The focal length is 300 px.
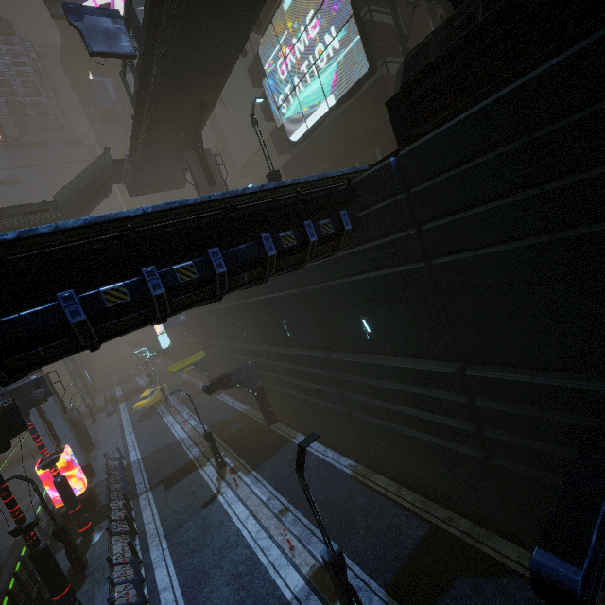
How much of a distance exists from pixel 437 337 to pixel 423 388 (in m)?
1.95

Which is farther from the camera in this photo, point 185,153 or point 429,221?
point 185,153

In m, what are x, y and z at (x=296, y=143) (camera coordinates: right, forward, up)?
(-0.50, 24.53, 12.92)

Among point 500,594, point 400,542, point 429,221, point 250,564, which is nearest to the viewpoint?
point 429,221

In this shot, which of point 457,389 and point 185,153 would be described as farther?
point 185,153

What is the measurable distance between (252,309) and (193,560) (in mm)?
11726

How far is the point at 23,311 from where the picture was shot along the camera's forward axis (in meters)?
4.82

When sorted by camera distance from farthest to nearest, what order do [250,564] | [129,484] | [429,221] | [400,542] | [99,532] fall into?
[129,484]
[99,532]
[250,564]
[400,542]
[429,221]

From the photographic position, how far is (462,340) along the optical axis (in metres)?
8.21

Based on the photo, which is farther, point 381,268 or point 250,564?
point 250,564

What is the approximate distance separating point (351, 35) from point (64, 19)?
132 feet

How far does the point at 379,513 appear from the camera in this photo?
11.8 meters

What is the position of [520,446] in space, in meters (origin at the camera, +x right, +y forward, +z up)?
(5.63, 7.82, -3.73)

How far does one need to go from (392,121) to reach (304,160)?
61.9ft

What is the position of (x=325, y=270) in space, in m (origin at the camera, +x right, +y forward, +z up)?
(0.86, 11.26, 1.18)

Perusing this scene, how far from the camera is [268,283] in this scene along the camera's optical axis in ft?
49.2

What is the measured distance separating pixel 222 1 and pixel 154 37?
4.27m

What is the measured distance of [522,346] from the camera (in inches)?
279

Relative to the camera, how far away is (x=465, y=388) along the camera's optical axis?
858 cm

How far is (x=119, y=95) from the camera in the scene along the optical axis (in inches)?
2569

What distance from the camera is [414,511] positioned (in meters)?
11.4

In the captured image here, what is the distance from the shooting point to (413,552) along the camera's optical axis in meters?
10.0

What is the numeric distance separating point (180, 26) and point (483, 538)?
25088 millimetres
